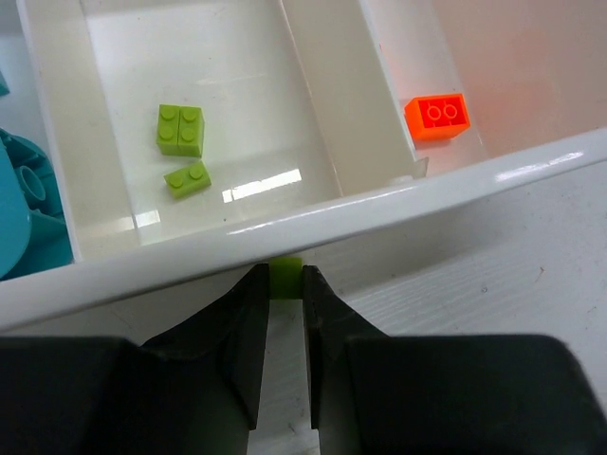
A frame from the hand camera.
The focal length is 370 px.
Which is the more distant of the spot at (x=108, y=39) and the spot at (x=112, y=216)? That's the spot at (x=108, y=39).
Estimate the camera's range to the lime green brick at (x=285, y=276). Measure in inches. Approximately 5.7 in.
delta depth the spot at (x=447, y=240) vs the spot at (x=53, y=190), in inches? That's about 1.2 in.
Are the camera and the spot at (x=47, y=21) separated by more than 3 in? Yes
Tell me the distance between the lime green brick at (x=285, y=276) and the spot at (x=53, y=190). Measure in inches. Around 3.7 in.
